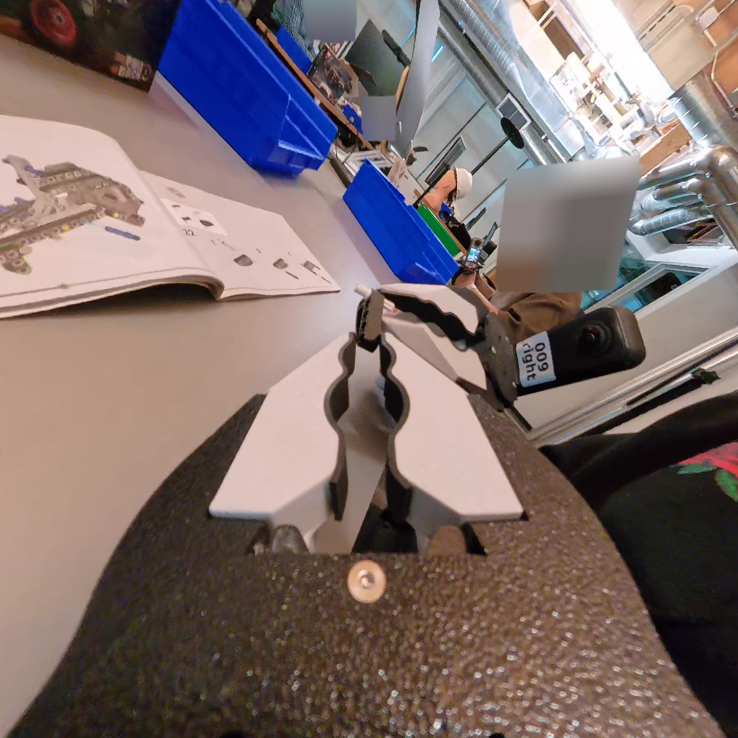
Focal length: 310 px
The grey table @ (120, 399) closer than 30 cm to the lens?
yes
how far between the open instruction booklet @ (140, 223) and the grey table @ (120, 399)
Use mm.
approx. 111 mm
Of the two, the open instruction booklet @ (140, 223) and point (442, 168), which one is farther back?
point (442, 168)
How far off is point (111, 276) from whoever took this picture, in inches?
approx. 6.3 in
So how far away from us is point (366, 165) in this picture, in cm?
approx. 71.5 cm
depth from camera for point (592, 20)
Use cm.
approx. 257.5 cm
